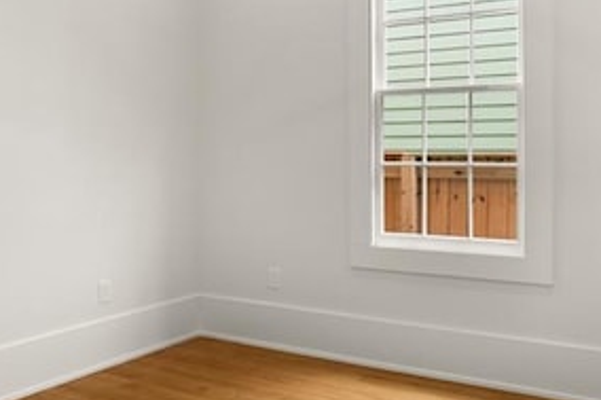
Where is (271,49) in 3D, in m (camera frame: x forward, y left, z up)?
(4.13, 0.18, 0.96)

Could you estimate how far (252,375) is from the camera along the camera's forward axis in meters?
3.70

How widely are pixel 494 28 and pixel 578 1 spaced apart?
1.51 feet

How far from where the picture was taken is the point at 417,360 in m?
3.69

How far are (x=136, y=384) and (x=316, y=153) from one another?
1634 millimetres

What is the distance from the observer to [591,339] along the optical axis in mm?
3222

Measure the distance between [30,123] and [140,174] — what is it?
0.81 meters

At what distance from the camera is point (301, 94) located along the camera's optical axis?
13.3 feet

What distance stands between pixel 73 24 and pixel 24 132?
673 mm

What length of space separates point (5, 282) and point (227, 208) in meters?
1.47

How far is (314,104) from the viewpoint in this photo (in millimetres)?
3999

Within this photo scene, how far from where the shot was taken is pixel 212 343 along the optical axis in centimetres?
431

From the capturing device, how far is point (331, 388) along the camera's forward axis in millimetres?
3491

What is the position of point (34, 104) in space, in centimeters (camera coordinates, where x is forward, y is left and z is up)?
(345, 138, 50)

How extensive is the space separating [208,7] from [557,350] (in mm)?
2995

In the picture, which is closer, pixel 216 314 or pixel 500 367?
pixel 500 367

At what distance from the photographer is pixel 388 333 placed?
149 inches

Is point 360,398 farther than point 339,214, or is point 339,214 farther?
point 339,214

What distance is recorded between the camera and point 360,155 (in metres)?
3.84

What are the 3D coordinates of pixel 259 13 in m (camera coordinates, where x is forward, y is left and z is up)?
(4.18, 0.26, 1.20)

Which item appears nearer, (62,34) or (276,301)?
(62,34)
